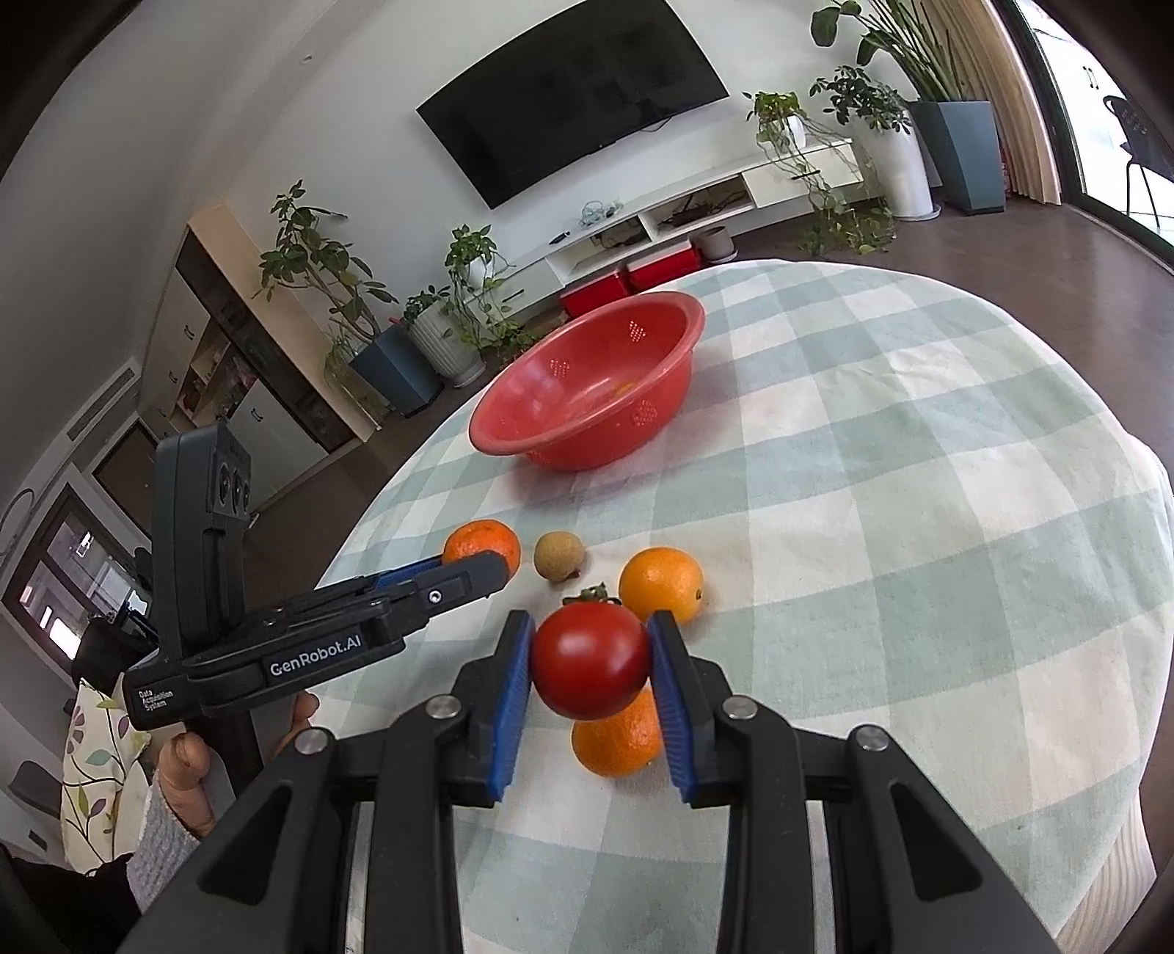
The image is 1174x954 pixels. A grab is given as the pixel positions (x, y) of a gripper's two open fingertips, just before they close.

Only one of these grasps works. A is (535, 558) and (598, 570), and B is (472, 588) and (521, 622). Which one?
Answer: A

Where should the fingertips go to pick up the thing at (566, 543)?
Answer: [[532, 592], [597, 533]]

